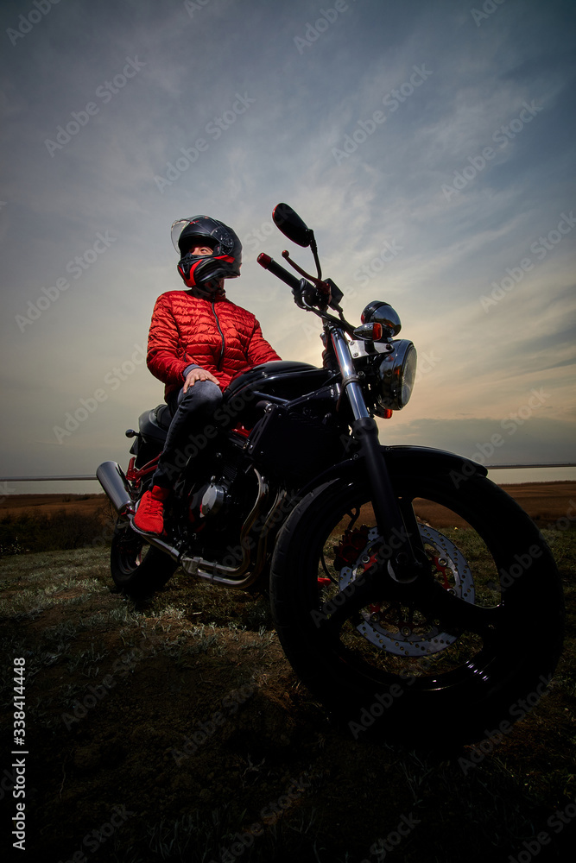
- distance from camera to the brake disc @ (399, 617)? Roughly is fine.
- about 1.02 m
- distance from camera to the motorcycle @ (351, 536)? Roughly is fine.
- about 1.06 m
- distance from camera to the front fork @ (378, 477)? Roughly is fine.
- about 0.99 m
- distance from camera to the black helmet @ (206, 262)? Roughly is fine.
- about 1.66 m
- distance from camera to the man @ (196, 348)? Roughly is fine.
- about 1.59 m
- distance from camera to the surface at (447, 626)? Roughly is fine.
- about 0.98 m
